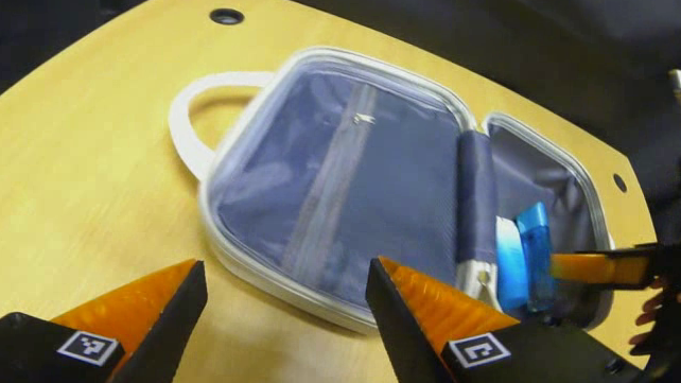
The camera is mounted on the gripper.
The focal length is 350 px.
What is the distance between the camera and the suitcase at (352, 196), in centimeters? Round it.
29 cm
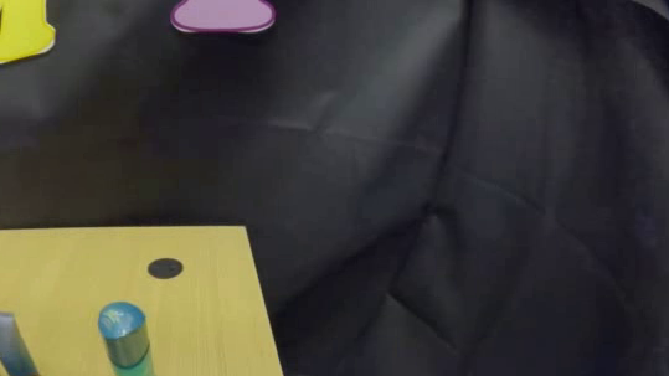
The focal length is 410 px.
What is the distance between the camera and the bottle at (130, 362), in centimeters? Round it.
22 cm
